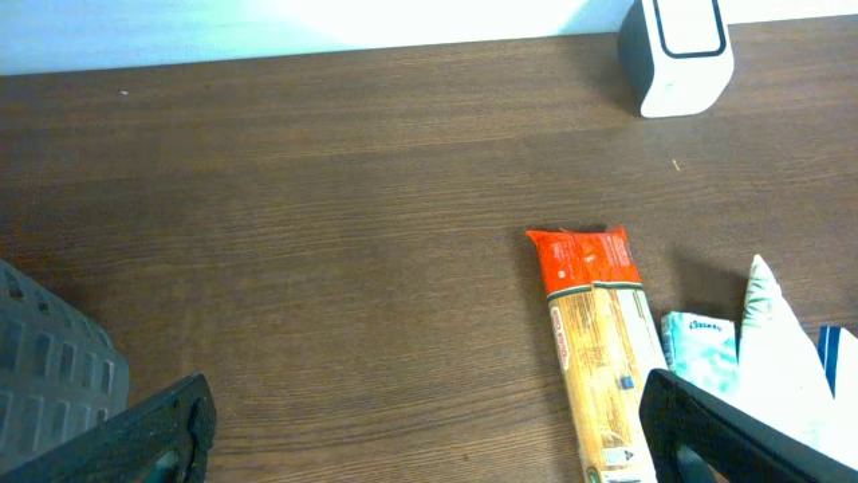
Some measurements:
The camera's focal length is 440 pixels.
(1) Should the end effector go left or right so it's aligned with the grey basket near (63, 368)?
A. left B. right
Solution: A
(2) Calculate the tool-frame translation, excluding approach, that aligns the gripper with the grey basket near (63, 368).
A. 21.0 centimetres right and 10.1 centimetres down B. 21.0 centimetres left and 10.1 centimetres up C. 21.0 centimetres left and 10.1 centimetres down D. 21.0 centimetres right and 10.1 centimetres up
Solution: C
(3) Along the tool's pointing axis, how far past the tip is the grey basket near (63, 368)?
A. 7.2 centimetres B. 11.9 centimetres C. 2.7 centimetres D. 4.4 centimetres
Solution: B
